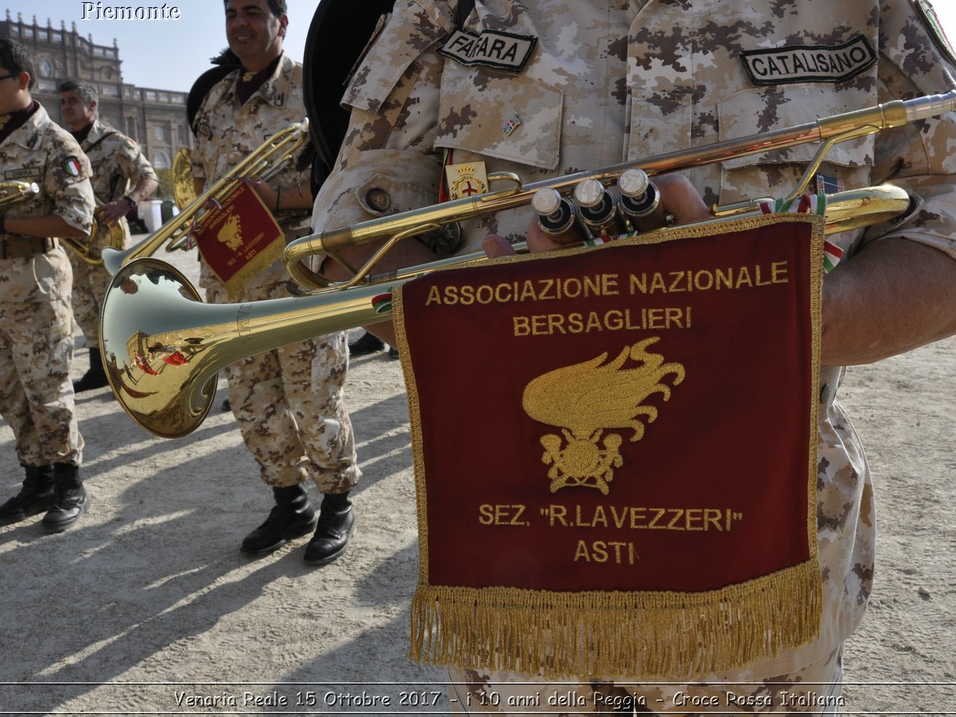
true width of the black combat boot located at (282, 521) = 0.12 meters.
